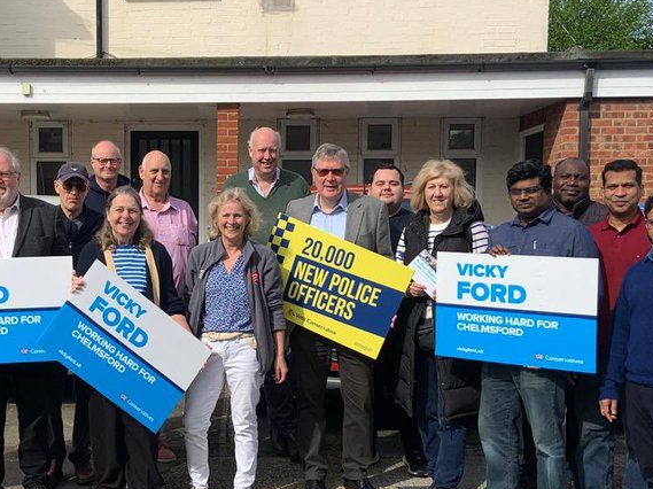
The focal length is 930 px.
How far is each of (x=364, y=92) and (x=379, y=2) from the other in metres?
3.66

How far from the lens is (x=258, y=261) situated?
538 centimetres

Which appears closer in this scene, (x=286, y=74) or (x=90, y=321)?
(x=90, y=321)

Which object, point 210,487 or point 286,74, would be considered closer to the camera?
point 210,487

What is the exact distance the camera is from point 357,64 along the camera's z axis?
11.9 metres

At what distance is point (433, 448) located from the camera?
5576 millimetres

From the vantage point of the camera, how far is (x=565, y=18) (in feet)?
185

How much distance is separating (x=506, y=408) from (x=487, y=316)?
53 cm

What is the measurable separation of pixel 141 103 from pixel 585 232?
800cm

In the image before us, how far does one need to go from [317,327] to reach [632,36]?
54.1 meters

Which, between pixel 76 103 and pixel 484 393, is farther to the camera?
pixel 76 103

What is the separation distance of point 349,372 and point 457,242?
3.26 ft

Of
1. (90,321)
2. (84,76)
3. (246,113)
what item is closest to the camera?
(90,321)

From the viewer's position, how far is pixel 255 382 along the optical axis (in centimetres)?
535

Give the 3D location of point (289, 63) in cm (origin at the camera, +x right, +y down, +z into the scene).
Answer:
(-48, -223, 1181)

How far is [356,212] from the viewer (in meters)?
5.77

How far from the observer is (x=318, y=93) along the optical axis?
12027 mm

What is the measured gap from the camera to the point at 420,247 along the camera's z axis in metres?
5.61

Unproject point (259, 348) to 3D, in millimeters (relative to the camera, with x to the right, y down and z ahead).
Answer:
(-384, 598, 5335)

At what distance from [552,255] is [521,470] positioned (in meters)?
1.41

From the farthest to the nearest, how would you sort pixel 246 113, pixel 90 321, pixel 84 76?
pixel 246 113 → pixel 84 76 → pixel 90 321

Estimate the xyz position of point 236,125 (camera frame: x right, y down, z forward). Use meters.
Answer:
(-1.16, -1.51, 12.00)

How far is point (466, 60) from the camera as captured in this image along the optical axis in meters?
12.0
